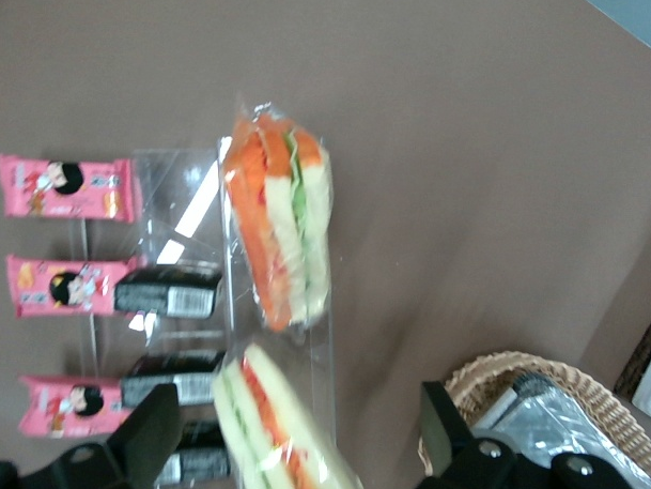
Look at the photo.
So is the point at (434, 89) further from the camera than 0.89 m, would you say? no
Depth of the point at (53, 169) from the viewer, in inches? 14.3 in from the camera.
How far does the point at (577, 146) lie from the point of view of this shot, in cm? 48.0 cm from the camera.
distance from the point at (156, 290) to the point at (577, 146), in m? It's about 0.482 m.
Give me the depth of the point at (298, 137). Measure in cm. The camera is 21.2 cm from the point at (298, 137).
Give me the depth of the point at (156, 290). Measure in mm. Estimated at 306 mm.
